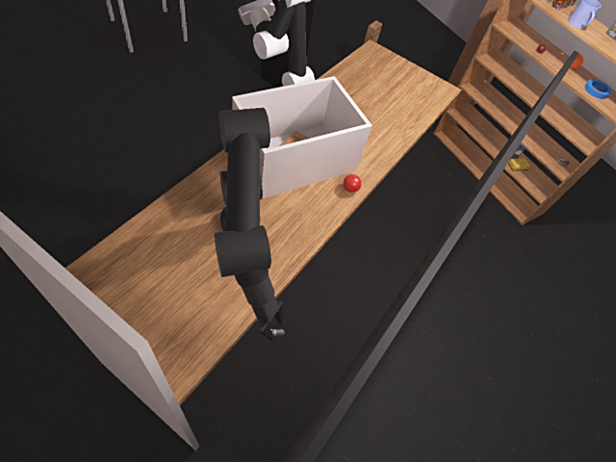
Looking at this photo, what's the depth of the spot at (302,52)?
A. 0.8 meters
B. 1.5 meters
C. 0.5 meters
B.
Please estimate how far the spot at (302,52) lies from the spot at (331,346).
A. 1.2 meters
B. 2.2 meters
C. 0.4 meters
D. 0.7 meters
A.
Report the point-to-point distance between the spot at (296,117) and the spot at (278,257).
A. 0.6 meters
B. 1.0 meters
A.
